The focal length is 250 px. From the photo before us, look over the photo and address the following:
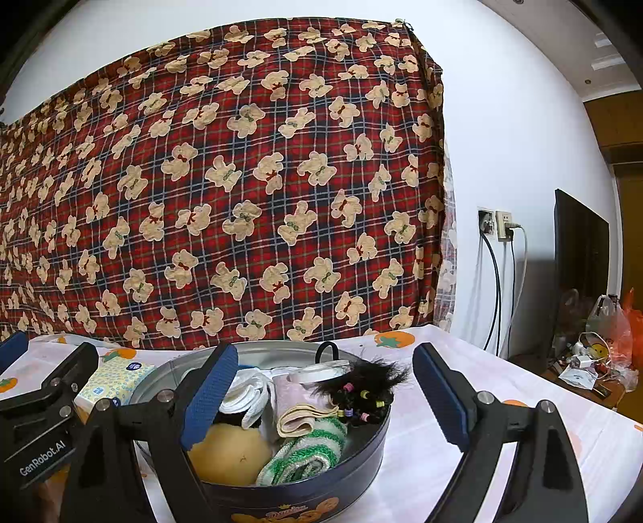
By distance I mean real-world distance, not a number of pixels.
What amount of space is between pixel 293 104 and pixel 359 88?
6.21 inches

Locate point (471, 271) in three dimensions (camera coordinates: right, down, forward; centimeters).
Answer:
(41.2, -1.7, 60.8)

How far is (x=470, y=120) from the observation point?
22.14 inches

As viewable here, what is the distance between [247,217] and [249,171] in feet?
0.292

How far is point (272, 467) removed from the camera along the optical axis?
13.4cm

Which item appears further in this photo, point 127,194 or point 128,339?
point 128,339

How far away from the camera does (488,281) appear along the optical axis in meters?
0.624

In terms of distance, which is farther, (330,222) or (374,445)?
(330,222)

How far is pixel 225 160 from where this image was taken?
41.1 centimetres

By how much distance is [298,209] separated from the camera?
0.458 metres

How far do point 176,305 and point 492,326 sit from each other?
0.834 metres

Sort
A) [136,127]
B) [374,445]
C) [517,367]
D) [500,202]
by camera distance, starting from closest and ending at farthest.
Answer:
[374,445] < [517,367] < [136,127] < [500,202]

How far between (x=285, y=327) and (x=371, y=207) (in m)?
0.312

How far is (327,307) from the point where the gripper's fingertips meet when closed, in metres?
0.388

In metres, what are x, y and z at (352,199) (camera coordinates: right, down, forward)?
(0.057, -0.159, 0.485)

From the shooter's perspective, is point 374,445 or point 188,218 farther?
point 188,218

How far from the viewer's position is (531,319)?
2.252 ft

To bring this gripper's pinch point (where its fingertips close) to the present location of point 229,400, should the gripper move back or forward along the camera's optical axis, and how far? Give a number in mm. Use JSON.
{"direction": "forward", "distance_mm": 47}

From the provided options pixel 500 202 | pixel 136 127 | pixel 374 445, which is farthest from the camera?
pixel 500 202

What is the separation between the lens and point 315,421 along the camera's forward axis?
17.0 centimetres

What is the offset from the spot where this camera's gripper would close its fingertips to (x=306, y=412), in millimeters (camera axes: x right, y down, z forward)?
(-15, 68, 41)

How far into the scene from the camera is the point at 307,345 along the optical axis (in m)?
0.351

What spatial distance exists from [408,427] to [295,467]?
0.176 m

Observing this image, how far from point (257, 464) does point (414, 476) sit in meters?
0.143

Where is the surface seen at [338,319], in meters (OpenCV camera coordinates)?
(0.031, 0.091, 0.529)

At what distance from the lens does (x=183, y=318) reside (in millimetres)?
442

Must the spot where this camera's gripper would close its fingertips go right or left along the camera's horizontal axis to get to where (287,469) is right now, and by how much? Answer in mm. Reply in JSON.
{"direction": "left", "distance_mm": 25}
